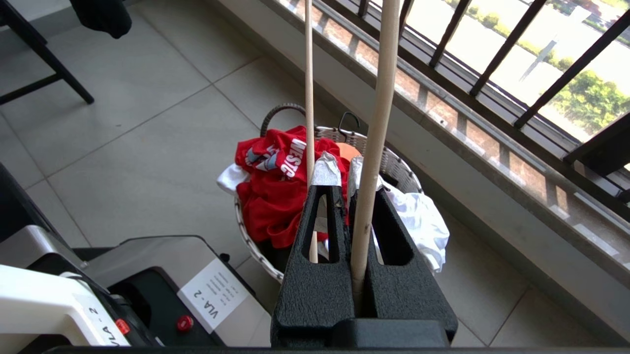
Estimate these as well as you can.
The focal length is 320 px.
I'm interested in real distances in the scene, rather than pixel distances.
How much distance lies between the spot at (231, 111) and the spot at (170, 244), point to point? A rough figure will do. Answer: 60 centimetres
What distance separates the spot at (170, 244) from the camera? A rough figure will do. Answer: 64 centimetres
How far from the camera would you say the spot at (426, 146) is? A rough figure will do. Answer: 88 centimetres
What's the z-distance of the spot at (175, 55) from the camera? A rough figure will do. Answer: 122 centimetres
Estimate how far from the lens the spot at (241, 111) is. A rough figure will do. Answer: 112 centimetres
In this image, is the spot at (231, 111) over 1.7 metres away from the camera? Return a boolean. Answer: False
